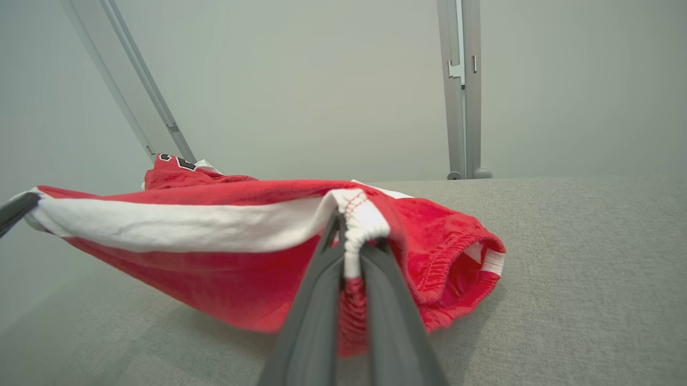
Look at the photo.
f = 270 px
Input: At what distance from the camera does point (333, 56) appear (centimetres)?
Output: 64.7 cm from the camera.
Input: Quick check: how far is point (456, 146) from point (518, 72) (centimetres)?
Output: Best guess: 19.4 cm.
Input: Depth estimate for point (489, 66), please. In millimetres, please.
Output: Close to 541 mm.
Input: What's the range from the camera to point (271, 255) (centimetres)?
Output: Its depth is about 13.1 cm.
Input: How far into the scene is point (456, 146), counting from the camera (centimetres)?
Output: Roughly 64.5 cm.
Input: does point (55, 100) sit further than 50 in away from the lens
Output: No.
